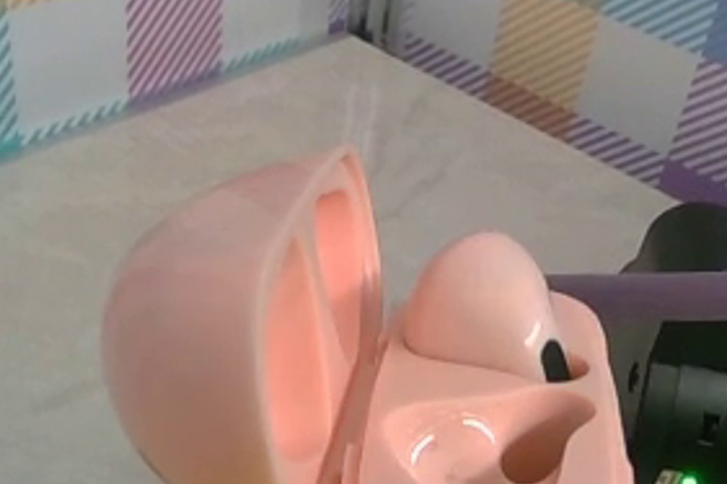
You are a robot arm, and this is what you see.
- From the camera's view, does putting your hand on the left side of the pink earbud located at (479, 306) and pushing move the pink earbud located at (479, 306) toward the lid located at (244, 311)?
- no
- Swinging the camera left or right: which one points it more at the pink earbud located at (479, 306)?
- right
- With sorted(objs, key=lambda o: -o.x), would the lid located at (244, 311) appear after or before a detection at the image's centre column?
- after
